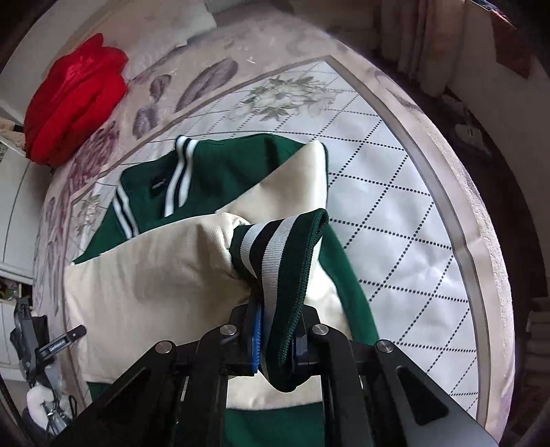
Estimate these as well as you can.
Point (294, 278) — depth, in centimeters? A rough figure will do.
Approx. 8 cm.
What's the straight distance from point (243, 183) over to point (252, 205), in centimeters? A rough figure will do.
Approx. 4 cm.
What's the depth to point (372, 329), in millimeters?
Approx. 127 mm.
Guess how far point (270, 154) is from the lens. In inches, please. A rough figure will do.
Approx. 7 in.
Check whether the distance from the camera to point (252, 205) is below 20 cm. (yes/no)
Yes.
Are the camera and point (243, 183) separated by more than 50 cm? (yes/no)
No.
